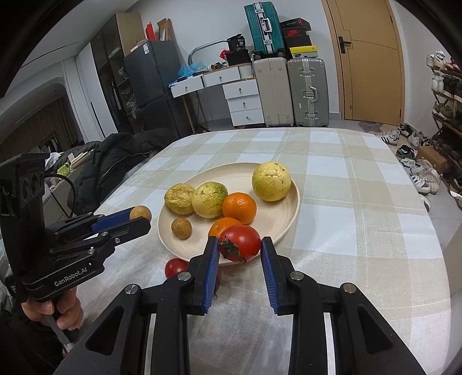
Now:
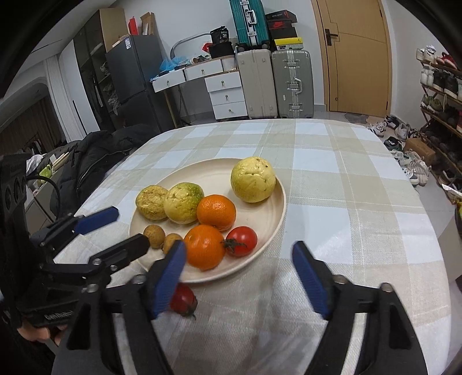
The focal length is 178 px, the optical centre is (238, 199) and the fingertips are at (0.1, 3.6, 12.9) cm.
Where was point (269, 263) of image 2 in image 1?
[284, 252]
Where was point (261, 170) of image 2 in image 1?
[279, 172]
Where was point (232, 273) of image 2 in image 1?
[252, 260]
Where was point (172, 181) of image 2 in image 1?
[198, 181]
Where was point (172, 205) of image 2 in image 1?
[201, 200]
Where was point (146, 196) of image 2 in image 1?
[175, 192]
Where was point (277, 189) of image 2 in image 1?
[292, 190]
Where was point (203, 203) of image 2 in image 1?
[229, 199]
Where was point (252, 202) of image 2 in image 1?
[270, 201]
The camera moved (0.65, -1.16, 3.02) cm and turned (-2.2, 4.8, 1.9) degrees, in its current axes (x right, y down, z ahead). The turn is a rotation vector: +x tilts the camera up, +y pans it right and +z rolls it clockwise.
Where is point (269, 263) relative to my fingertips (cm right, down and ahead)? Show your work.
In image 1: (284, 252)
Lens distortion: small
Without the rotation = (284, 252) rotated by (2.2, -4.8, -1.9) degrees = (270, 242)
Disparity in y = 242 - 263 = -21 px
Pixels from centre = 242 - 199 = 43 px
Depth = (focal length * move down - pixels from centre * move ahead) / disparity = (178 * (-1.16) - 43 * 3.02) / (-21) = (-206.48 - 129.86) / (-21) = -336.34 / (-21) = 16.0 cm
Right of the camera ~ 3.0 cm
Down from the camera ~ 6.1 cm
From the fingertips = (right, down, depth) - fingertips = (3.0, 6.1, 16.0) - (0.1, 3.6, 12.9) = (2.9, 2.5, 3.1) cm
Is that point where the fingertips would close? no
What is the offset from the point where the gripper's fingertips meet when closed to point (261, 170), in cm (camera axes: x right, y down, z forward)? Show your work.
In image 1: (279, 172)
Lens distortion: small
Without the rotation = (279, 172) rotated by (2.2, -4.8, -1.9) degrees = (263, 164)
Disparity in y = 164 - 170 = -6 px, too small to triangulate
Depth by eye ~ 18.7 cm
Right of the camera ~ 2.4 cm
Down from the camera ~ -3.2 cm
From the fingertips = (right, down, depth) - fingertips = (2.4, -3.2, 18.7) - (0.1, 3.6, 12.9) = (2.3, -6.8, 5.8) cm
Is that point where the fingertips would close? no
